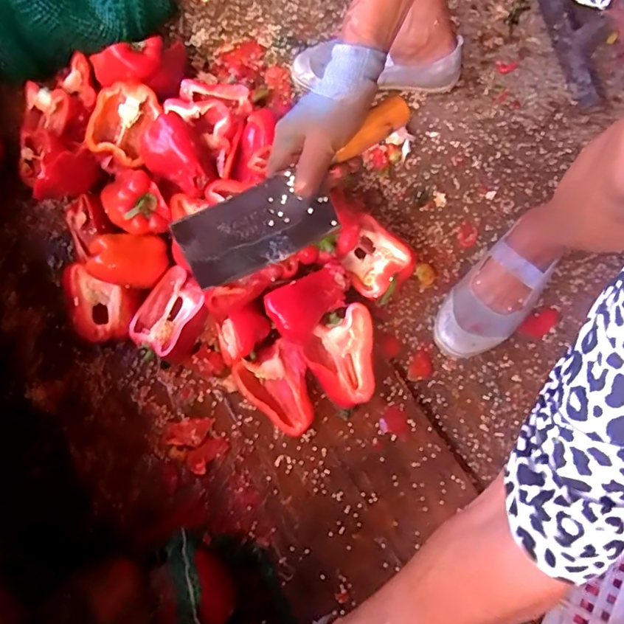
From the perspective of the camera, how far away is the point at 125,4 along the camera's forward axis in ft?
2.18

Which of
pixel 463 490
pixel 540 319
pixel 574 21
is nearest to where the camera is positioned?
pixel 463 490

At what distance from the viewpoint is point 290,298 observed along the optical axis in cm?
53.4

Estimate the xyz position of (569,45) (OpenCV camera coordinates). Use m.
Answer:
(0.387, -0.401, 0.707)

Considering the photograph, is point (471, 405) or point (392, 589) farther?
point (471, 405)

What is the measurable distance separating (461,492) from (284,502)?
207 mm

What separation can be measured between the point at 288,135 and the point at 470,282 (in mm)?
301

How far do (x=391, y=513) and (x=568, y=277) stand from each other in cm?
38.2

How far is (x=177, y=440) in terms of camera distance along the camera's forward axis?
565 millimetres

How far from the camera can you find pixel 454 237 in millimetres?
645

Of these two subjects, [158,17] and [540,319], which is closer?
[540,319]

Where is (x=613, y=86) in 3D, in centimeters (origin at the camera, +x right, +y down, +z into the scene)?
(43.8, -32.7, 68.4)

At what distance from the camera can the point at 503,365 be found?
60.2cm

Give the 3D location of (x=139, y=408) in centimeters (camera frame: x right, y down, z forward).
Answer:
(-21.5, 12.1, 58.7)

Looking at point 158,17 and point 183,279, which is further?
point 158,17

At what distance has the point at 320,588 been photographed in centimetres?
53.2

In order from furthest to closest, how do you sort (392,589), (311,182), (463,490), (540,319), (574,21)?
(574,21) > (540,319) > (463,490) > (311,182) > (392,589)

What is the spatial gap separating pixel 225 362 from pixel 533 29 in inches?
26.98

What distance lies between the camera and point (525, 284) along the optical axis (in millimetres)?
576

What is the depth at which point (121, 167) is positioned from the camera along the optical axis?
2.009 ft

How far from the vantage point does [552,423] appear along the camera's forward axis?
241mm

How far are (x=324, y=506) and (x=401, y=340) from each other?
0.743 ft

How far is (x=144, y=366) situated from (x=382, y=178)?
1.355 feet
